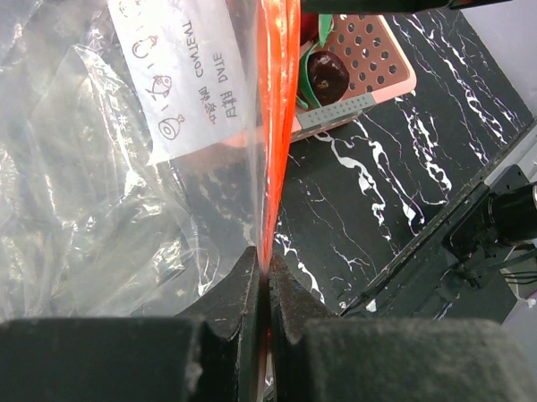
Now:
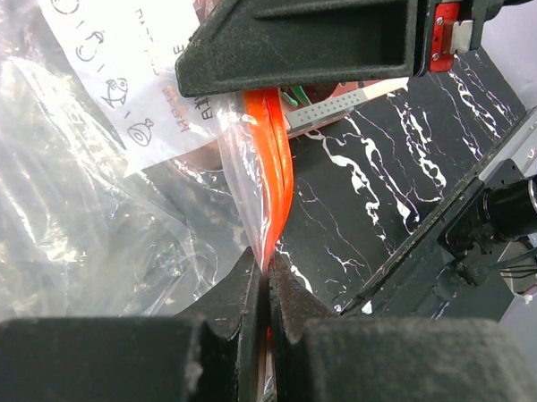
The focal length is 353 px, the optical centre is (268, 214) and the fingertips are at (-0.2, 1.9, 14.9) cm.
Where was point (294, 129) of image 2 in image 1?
[304, 130]
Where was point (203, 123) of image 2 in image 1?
[226, 121]
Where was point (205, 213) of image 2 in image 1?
[216, 208]
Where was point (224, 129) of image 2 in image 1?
[243, 126]
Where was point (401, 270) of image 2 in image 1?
[405, 270]
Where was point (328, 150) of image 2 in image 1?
[336, 152]
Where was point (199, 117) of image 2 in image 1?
[223, 115]
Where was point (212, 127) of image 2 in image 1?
[233, 124]
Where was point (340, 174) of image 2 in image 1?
[348, 175]
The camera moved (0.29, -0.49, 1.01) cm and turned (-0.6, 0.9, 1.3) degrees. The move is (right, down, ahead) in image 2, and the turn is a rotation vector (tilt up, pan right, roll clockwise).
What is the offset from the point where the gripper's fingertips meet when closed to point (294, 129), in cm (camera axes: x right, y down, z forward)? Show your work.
In image 1: (304, 130)
Lens distortion: small
Without the rotation = (304, 130) rotated by (0.6, -0.9, -1.3) degrees = (297, 125)
Shift in y = 125 - 129 = -4 px, too small to triangulate
Depth by eye ~ 23.4 cm
Right of the camera = (x - centre x) * depth / focal length = (294 - 268) * 23.4 / 353 = 1.7 cm
Down from the camera = (y - centre y) * depth / focal length = (129 - 214) * 23.4 / 353 = -5.6 cm
Offset = (right, down, depth) - fingertips = (1.7, -5.6, 23.4) - (-0.2, 1.9, 14.9) = (1.9, -7.5, 8.5) cm
Between the fingers? no
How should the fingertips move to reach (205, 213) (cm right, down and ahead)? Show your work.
In image 1: (216, 208)
Lens distortion: small
Without the rotation = (216, 208) rotated by (0.6, -0.9, -1.3) degrees = (210, 206)
Shift in y = 206 - 213 = -7 px, too small to triangulate
Depth by eye ~ 27.6 cm
Right of the camera = (x - centre x) * depth / focal length = (205 - 268) * 27.6 / 353 = -4.9 cm
Down from the camera = (y - centre y) * depth / focal length = (213 - 214) * 27.6 / 353 = -0.1 cm
Offset = (right, down, depth) - fingertips = (-4.9, -0.1, 27.6) - (-0.2, 1.9, 14.9) = (-4.7, -2.0, 12.7) cm
Between the fingers? no
